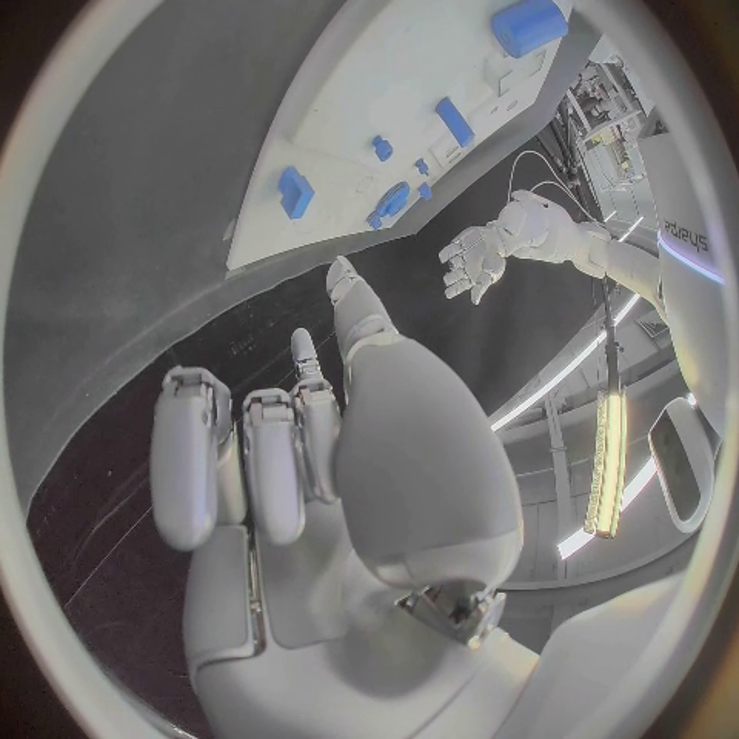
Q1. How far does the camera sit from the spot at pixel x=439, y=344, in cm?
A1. I'd estimate 118.8cm.

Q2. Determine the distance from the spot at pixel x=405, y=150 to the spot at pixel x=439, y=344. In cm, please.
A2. About 108.4cm apart.

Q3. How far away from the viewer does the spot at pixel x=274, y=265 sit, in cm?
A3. Around 24.0cm.

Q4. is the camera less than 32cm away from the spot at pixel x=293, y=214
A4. yes

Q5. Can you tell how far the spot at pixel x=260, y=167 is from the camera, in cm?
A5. Roughly 10.2cm.

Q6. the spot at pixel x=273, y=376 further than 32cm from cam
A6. yes

